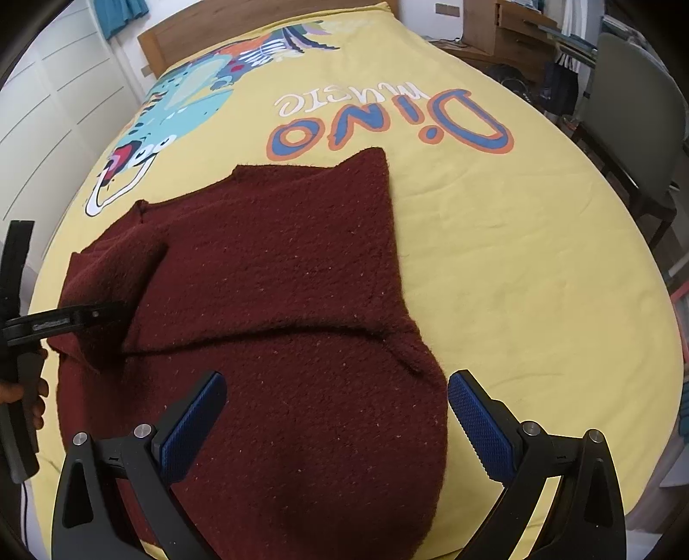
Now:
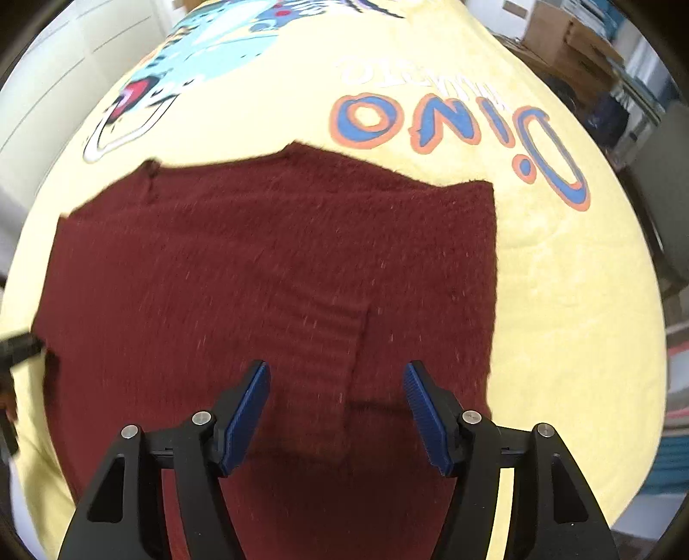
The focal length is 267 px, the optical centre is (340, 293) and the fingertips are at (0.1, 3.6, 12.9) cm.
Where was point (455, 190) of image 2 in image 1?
[350, 161]
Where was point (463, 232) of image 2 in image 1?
[355, 186]
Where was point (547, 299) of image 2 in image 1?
[464, 225]
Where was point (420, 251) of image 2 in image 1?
[324, 209]
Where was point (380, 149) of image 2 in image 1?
[302, 156]
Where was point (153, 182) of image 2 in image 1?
[143, 216]
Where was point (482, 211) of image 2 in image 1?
[369, 167]
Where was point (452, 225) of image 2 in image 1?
[347, 184]
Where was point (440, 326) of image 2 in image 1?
[344, 255]
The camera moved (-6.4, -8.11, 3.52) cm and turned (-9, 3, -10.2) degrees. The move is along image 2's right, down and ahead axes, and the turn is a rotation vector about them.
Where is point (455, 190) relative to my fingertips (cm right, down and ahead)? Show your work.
Match in image 1: (350, 161)
Lens distortion: too large to triangulate
Depth by eye ≈ 17.8 cm
Right of the camera ≈ 8.8 cm
Down from the camera ≈ -7.8 cm
Offset = (right, down, depth) − fingertips = (8.8, -7.8, 17.8) − (0.1, 3.6, 12.9) = (8.7, -11.4, 4.9) cm
Between the fingers? no
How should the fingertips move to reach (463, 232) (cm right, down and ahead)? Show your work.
Match in image 1: (355, 186)
Lens distortion: too large to triangulate
Depth by eye ≈ 17.3 cm
Right of the camera ≈ 8.8 cm
Down from the camera ≈ -4.3 cm
Offset = (right, down, depth) − fingertips = (8.8, -4.3, 17.3) − (0.1, 3.6, 12.9) = (8.7, -7.9, 4.4) cm
Between the fingers? no
